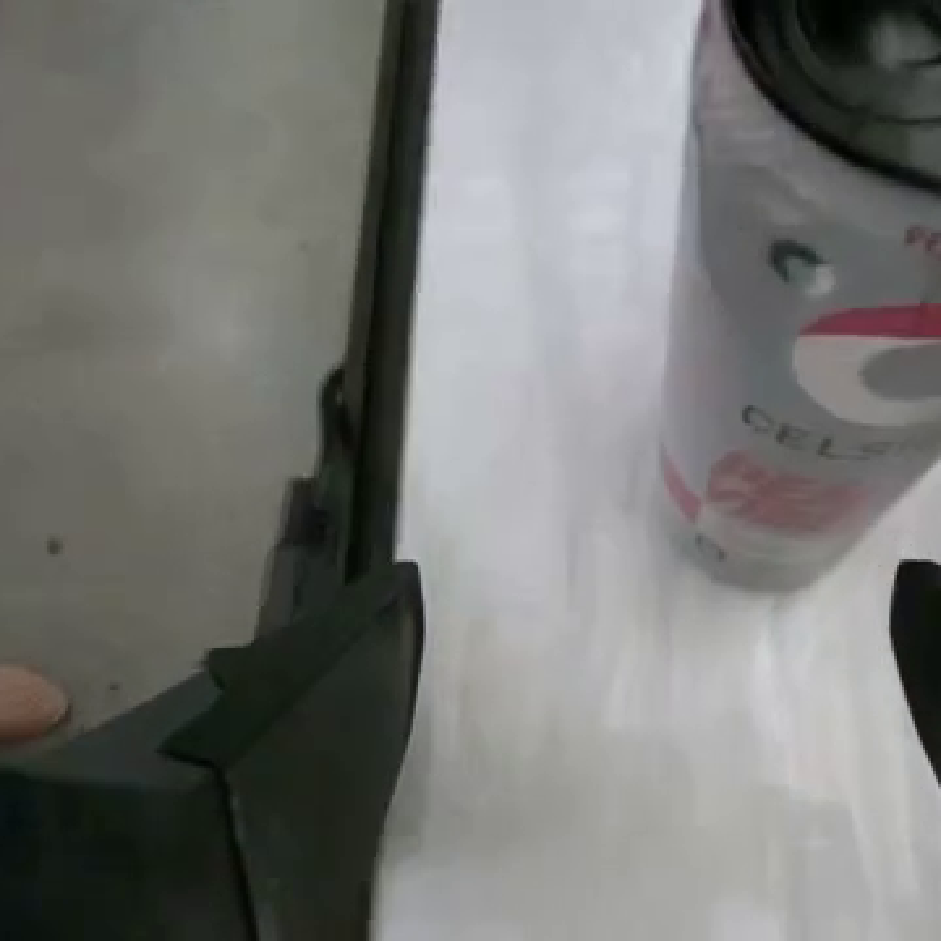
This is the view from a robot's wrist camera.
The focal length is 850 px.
Lining up the fingers on the can seen at x=884, y=278 means moving them 2.3 centimetres right and 4.3 centimetres up.
